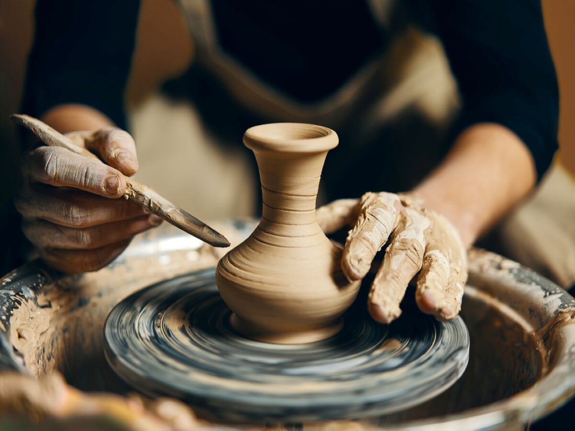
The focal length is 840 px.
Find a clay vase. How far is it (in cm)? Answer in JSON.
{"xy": [286, 245], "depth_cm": 53.1}
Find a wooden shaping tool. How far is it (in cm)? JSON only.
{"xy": [130, 186], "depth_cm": 54.8}
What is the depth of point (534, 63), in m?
0.80
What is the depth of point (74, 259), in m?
0.60
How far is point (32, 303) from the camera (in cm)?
58.7
